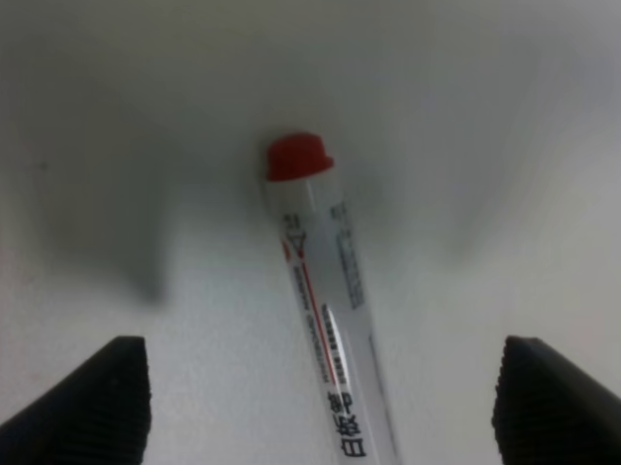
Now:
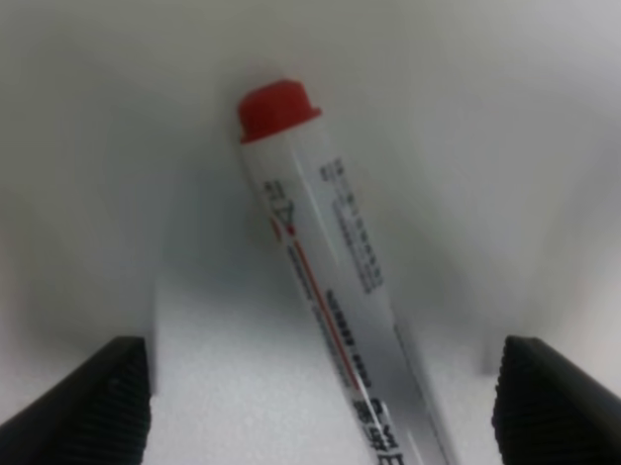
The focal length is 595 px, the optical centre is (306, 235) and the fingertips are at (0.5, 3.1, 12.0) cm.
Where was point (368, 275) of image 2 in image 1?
[355, 295]
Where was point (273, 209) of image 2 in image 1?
[288, 235]
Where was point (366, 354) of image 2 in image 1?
[345, 358]
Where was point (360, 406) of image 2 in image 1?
[333, 398]
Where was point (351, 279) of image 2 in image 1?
[343, 297]
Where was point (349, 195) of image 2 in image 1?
[348, 231]
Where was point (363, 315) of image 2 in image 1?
[348, 326]
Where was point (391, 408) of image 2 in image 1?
[359, 402]
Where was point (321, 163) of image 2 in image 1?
[331, 205]
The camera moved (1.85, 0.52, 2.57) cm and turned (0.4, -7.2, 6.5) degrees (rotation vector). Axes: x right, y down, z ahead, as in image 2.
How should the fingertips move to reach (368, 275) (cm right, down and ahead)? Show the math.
Same point in image 1: (355, 295)
Lens distortion: small
With the camera's turn undone = (355, 295) rotated by (-0.4, 7.2, -6.5) degrees = (438, 290)
Shift in x = 438 - 368 = 70 px
Pixels from centre = 438 - 306 = 132 px
Depth = (focal length * move right - pixels from centre * move ahead) / shift = (595 * 1.85 - 132 * 2.57) / 70 = (1100.75 - 339.24) / 70 = 761.51 / 70 = 10.9 cm
Right of the camera = (x - centre x) * depth / focal length = (368 - 306) * 10.9 / 595 = 1.1 cm
Down from the camera = (y - centre y) * depth / focal length = (275 - 235) * 10.9 / 595 = 0.7 cm
Offset = (right, down, depth) - fingertips = (1.1, 0.7, 10.9) - (0.5, 3.1, 12.0) = (0.6, -2.4, -1.1) cm
Between the fingers? no
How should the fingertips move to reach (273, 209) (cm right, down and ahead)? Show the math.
Same point in image 1: (288, 235)
Lens distortion: small
With the camera's turn undone = (288, 235) rotated by (-0.4, 7.2, -6.5) degrees = (363, 237)
Shift in x = 363 - 273 = 90 px
Pixels from centre = 363 - 306 = 57 px
Depth = (focal length * move right - pixels from centre * move ahead) / shift = (595 * 1.85 - 57 * 2.57) / 90 = (1100.75 - 146.49) / 90 = 954.26 / 90 = 10.6 cm
Right of the camera = (x - centre x) * depth / focal length = (273 - 306) * 10.6 / 595 = -0.6 cm
Down from the camera = (y - centre y) * depth / focal length = (209 - 235) * 10.6 / 595 = -0.5 cm
Offset = (right, down, depth) - fingertips = (-0.6, -0.5, 10.6) - (0.5, 3.1, 12.0) = (-1.1, -3.6, -1.4) cm
Between the fingers? no
